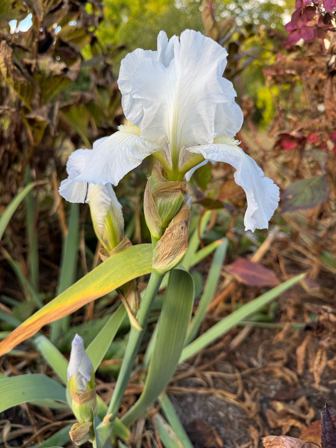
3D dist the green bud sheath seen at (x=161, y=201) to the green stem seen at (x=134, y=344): 10.0 centimeters
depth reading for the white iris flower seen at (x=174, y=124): 28.3 centimeters
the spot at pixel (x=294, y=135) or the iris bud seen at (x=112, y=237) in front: The iris bud seen at (x=112, y=237)
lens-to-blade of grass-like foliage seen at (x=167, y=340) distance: 34.7 centimeters
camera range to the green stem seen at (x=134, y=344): 32.3 centimeters
